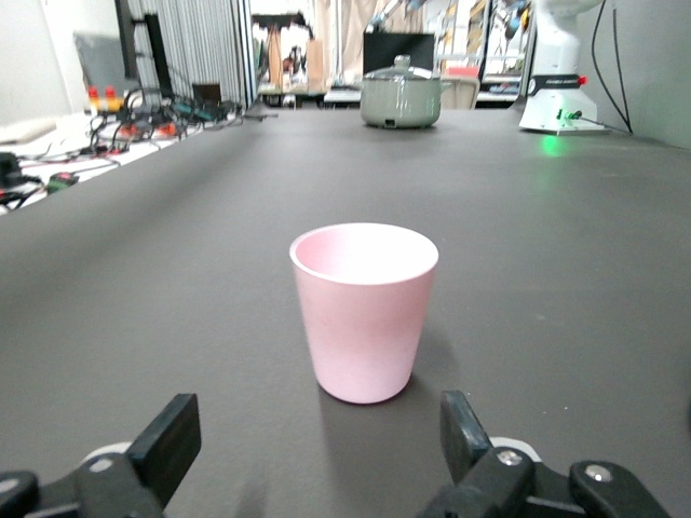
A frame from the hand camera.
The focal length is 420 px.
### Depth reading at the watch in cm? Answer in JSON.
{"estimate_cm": null}

### Point to the cup. Answer in JSON.
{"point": [363, 311]}

### Report the point-to-point distance between the point at (215, 467) and the point at (165, 445). (in cm) Answer in JSON.
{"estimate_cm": 7.8}

